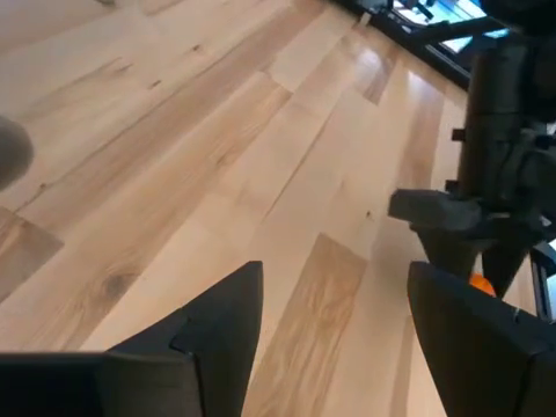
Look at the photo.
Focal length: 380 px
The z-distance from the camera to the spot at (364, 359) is 10.0 in.
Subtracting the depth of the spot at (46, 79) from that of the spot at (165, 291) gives -2.3 in.
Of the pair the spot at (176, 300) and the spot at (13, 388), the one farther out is the spot at (176, 300).
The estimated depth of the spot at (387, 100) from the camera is 18.9 in.
